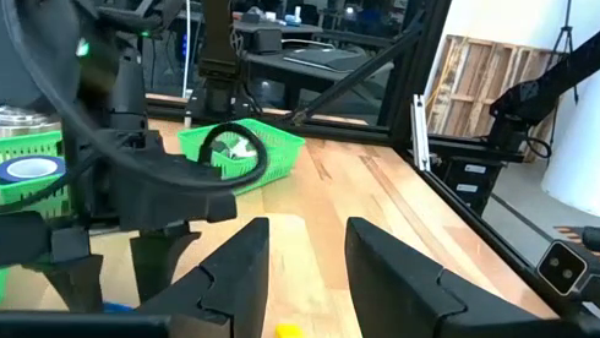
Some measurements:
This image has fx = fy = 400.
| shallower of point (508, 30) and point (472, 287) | point (472, 287) |
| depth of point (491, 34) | 3.3 m |
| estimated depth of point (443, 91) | 3.5 m |
